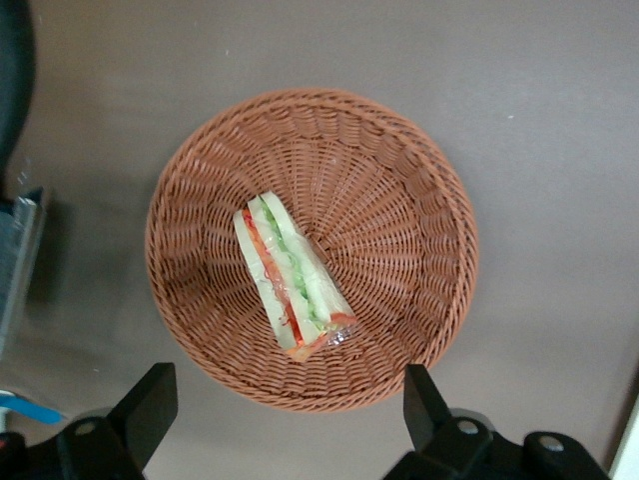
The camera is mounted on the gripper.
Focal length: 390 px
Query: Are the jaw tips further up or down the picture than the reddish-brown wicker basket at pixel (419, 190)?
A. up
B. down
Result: B
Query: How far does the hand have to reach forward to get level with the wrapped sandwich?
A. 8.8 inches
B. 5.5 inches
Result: B
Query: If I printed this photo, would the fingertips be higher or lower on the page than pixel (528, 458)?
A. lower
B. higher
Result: B
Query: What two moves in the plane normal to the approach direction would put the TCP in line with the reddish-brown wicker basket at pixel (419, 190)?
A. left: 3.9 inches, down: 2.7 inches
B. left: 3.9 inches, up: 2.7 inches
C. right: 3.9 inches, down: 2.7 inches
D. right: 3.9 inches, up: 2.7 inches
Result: D
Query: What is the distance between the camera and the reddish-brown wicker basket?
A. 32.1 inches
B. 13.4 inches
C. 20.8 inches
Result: B
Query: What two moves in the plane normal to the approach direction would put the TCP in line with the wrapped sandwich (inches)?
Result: left: 0.5 inches, up: 0.1 inches
